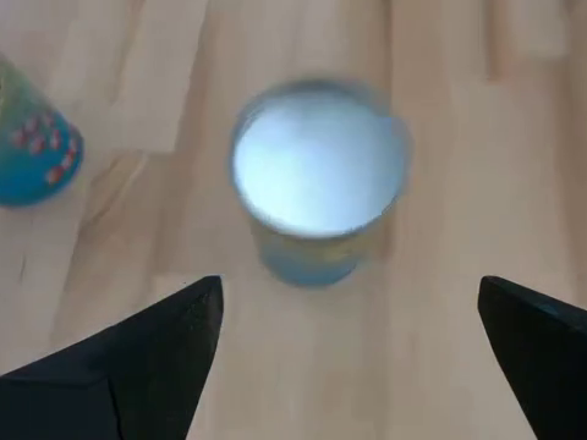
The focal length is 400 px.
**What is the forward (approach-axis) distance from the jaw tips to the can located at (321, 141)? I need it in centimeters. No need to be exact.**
The can located at (321, 141) lies ahead of the gripper tips, along the gripper axis, by 6cm.

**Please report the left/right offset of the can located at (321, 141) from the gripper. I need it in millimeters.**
In the left-right direction, the can located at (321, 141) is displaced from the claw by 10mm left.

